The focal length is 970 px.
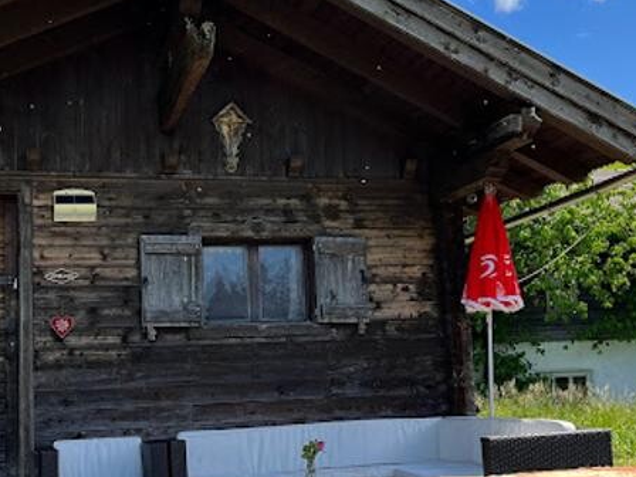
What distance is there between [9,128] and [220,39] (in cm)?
171

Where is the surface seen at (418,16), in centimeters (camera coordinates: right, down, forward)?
(66, -146, 643)

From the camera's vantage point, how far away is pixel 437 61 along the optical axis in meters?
6.73

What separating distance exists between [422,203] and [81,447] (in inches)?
132

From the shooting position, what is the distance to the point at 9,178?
7.02 m

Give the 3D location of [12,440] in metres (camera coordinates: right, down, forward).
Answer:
(-2.20, 1.45, 6.95)

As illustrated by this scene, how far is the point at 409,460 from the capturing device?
7407 mm

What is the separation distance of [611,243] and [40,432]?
1313 cm

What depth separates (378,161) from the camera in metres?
7.98

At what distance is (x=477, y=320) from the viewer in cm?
1732

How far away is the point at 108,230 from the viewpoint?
721cm

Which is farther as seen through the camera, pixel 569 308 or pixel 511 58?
pixel 569 308

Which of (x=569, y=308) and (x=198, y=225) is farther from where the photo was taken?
(x=569, y=308)

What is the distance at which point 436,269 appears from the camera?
26.3 ft

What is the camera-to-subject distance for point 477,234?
24.5 ft

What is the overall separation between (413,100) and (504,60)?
1130 millimetres

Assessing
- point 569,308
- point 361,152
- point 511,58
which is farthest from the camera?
point 569,308

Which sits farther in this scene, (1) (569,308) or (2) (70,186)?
(1) (569,308)

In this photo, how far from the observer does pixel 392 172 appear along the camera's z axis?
8020 millimetres

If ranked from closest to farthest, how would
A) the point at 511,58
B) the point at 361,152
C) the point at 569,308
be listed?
the point at 511,58 < the point at 361,152 < the point at 569,308

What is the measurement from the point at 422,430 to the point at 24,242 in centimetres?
331

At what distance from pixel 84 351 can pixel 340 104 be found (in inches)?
111

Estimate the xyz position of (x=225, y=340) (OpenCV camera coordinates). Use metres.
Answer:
(-0.71, 0.77, 7.37)
